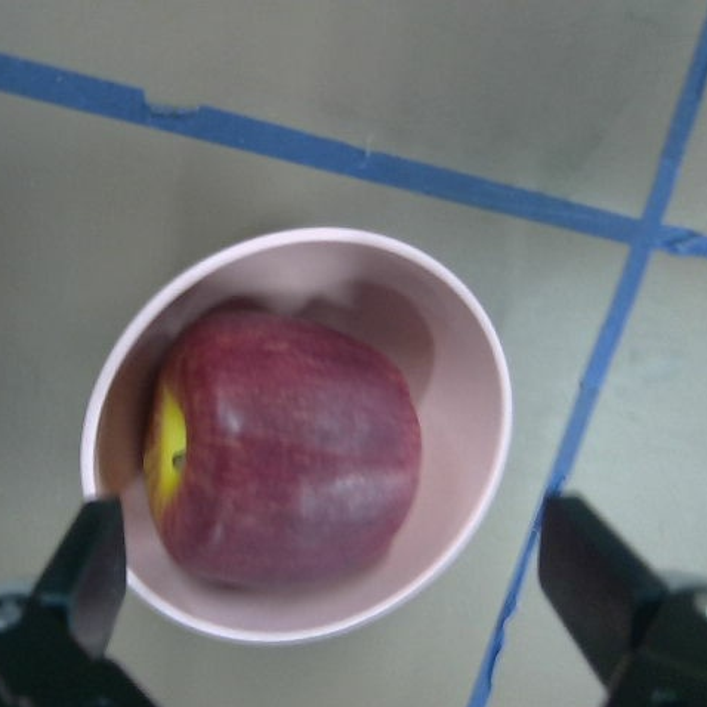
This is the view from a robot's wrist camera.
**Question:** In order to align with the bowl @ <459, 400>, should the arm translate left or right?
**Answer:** From what I can see, right.

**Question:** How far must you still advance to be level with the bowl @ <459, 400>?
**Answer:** The bowl @ <459, 400> is 2.6 in ahead.

